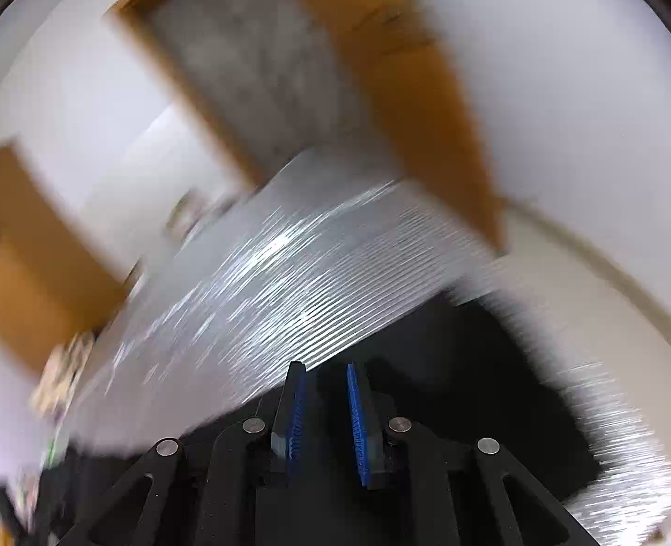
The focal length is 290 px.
Please compare pixel 254,440 and pixel 244,190 and say which is nearer to the camera.
[a] pixel 254,440 [b] pixel 244,190
Answer:
a
what is distance of pixel 281,224 to the camera
[a] 38.6 centimetres [b] 56.0 centimetres
Answer:
a
Does the camera see pixel 280,242 from a shorter distance than pixel 527,207?
[a] Yes [b] No
Answer:
a
Is pixel 379,200 set back farther from the camera than pixel 332,473?
[a] No [b] Yes
Answer:
b
